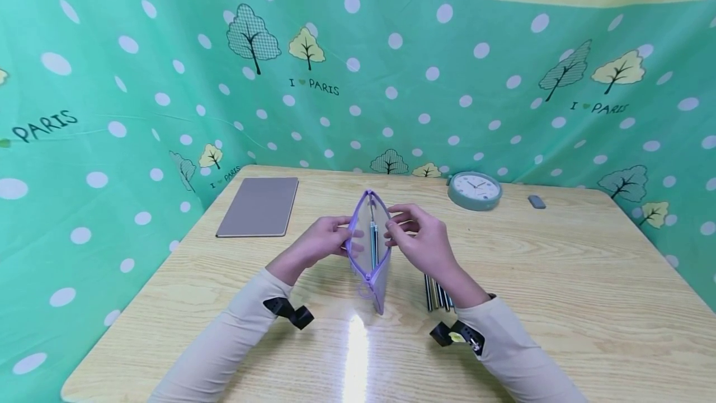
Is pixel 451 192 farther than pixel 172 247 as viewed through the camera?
Yes

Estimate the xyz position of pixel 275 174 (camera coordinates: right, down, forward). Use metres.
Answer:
(-0.241, -0.083, 0.723)

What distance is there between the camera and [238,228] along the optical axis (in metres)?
0.566

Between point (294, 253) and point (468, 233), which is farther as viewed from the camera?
point (468, 233)

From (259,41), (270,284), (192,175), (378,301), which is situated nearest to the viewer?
(270,284)

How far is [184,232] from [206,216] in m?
0.059

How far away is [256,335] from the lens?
33.3cm

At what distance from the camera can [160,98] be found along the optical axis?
514 mm

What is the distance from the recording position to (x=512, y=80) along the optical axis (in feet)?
1.639

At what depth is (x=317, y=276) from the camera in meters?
0.491

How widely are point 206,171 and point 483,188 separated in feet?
2.307

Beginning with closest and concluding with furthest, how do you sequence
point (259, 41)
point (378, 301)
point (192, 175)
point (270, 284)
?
point (270, 284) < point (378, 301) < point (259, 41) < point (192, 175)

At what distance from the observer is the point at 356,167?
732mm

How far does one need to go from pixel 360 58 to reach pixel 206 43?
31.6cm

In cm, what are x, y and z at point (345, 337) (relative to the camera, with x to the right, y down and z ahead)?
(-2.6, 23.5, 40.8)

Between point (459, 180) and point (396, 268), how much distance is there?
31.8 cm

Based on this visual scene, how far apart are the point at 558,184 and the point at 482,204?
0.844 feet

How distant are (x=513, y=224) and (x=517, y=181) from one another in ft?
0.574

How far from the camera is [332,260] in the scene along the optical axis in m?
0.524

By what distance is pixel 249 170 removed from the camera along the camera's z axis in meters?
0.740

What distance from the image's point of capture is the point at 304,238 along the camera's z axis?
38.2cm

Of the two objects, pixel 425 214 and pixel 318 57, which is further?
pixel 318 57

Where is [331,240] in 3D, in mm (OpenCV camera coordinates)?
(-46, 63, 387)
